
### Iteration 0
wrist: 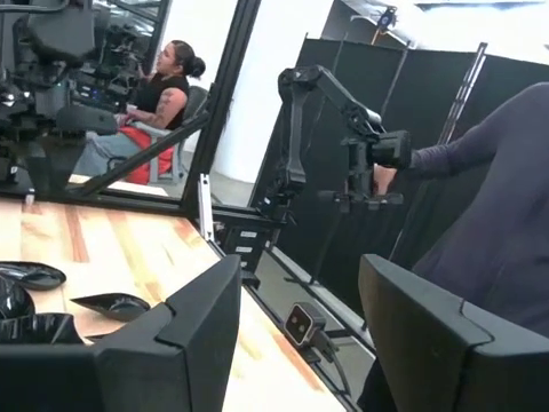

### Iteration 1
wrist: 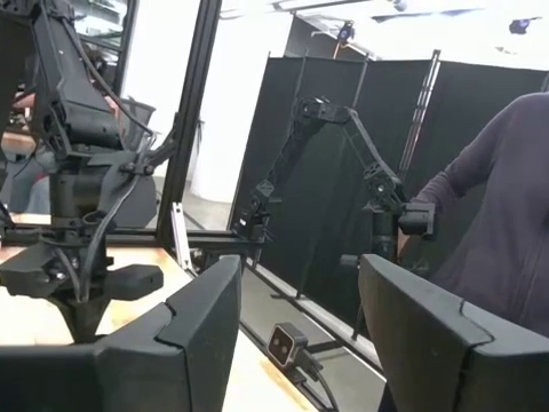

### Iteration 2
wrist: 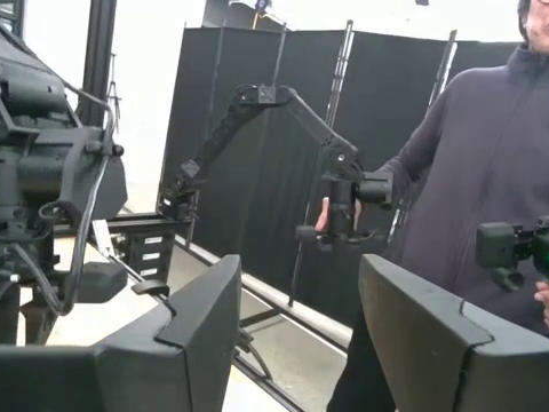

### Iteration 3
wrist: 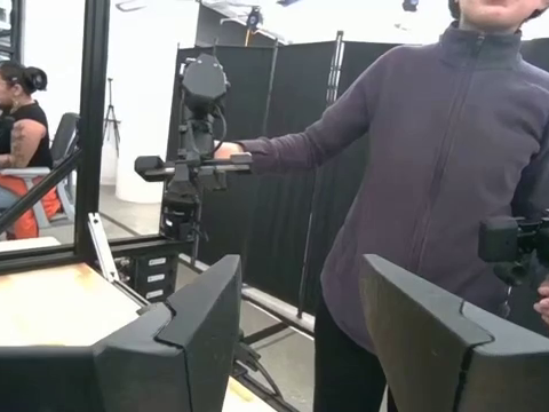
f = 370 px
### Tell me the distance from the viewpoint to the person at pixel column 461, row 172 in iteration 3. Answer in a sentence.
I'd estimate 56.8cm.

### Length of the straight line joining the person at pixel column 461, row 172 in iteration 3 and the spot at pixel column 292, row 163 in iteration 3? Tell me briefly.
29.5cm or so.

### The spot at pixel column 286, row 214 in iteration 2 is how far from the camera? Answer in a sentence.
The spot at pixel column 286, row 214 in iteration 2 sits about 226.0cm away.

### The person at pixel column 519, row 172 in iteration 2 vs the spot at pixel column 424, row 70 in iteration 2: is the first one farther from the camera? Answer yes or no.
no

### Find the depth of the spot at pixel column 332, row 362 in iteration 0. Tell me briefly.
Close to 47.3cm.

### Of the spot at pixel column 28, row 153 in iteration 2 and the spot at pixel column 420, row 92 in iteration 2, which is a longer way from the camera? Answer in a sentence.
The spot at pixel column 420, row 92 in iteration 2 is the farther one.

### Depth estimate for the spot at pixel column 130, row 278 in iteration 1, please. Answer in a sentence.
It's roughly 37.7cm from the lens.

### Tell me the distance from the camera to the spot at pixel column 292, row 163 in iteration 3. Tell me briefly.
71.9cm or so.

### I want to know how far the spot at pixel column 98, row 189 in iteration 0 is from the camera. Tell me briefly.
Roughly 73.5cm.

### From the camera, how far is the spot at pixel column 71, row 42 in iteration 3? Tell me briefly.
Close to 334.1cm.

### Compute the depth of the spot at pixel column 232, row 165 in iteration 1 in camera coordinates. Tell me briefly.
Roughly 370.9cm.

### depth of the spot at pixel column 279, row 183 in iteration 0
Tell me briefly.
Around 92.0cm.

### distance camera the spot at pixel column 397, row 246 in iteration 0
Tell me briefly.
Depth: 207.5cm.

